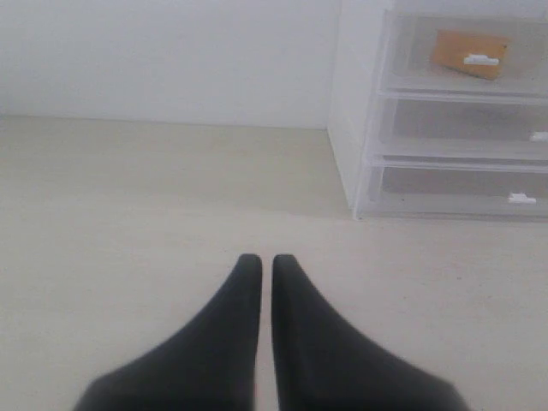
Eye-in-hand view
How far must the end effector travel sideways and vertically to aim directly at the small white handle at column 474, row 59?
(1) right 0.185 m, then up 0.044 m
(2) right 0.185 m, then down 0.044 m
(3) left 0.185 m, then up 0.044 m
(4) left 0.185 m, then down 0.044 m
(1)
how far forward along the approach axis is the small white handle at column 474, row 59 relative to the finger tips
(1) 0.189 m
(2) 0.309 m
(2)
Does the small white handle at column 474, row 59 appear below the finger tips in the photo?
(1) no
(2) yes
(1)
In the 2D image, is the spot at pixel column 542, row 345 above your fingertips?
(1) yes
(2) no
(2)
